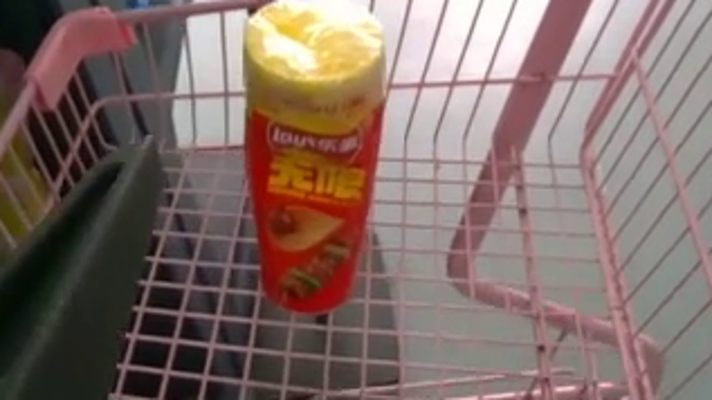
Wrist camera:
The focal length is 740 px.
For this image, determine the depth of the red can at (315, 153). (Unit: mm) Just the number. 389
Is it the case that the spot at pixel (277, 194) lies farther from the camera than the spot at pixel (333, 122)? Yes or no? yes
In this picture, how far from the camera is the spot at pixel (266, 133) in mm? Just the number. 385
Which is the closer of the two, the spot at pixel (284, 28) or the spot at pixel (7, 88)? spot at pixel (284, 28)
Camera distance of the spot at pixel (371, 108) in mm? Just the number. 369
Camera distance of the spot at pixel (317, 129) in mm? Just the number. 368
